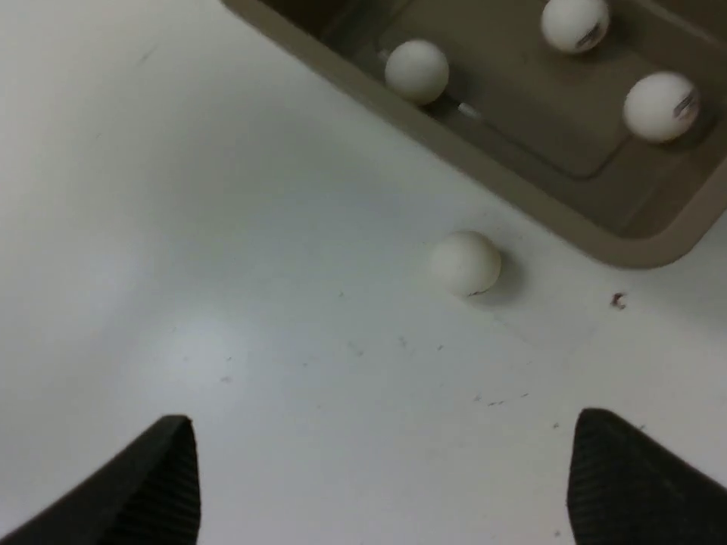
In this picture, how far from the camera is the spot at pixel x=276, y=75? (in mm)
~480 millimetres.
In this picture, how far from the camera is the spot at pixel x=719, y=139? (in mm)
~416 millimetres.
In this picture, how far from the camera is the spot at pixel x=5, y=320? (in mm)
~455 millimetres.
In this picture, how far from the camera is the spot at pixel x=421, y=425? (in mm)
~398 millimetres.
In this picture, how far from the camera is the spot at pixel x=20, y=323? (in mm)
~452 millimetres.
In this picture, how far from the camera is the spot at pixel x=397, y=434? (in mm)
~399 millimetres.
